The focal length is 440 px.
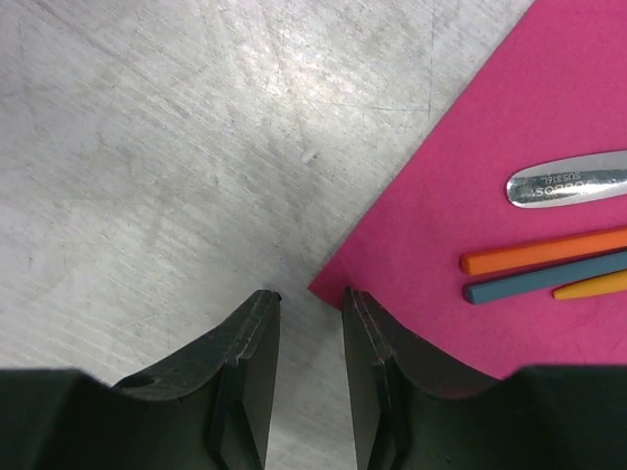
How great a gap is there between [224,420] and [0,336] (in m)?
0.127

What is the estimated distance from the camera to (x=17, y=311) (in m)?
0.148

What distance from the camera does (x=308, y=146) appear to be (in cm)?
14.3

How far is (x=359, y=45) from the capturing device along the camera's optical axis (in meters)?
0.138

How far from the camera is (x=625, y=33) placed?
0.461 feet

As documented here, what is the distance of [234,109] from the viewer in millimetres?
140

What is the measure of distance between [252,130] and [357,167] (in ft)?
0.118

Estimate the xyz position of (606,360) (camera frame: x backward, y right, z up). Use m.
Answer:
(-0.161, 0.109, -0.047)

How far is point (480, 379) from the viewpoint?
0.072 meters

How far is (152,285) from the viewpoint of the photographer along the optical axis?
0.488 feet

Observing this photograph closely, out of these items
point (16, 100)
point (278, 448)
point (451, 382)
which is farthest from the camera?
point (278, 448)

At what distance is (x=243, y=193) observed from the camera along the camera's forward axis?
145 millimetres

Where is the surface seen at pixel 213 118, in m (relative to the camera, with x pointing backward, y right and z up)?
(-0.140, -0.032, 0.037)

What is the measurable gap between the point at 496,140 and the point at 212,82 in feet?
0.308

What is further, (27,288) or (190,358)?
(27,288)

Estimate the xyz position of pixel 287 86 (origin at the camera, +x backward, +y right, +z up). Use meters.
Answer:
(-0.139, -0.008, 0.047)

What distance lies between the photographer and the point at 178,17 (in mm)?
134

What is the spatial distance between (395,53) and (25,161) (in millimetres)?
123

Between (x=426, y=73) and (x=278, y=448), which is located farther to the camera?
(x=278, y=448)

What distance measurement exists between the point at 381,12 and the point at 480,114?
0.149 ft

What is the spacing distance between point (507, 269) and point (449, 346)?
0.112 feet

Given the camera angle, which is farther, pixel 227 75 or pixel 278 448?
pixel 278 448

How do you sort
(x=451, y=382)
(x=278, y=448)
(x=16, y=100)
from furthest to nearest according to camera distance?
1. (x=278, y=448)
2. (x=16, y=100)
3. (x=451, y=382)
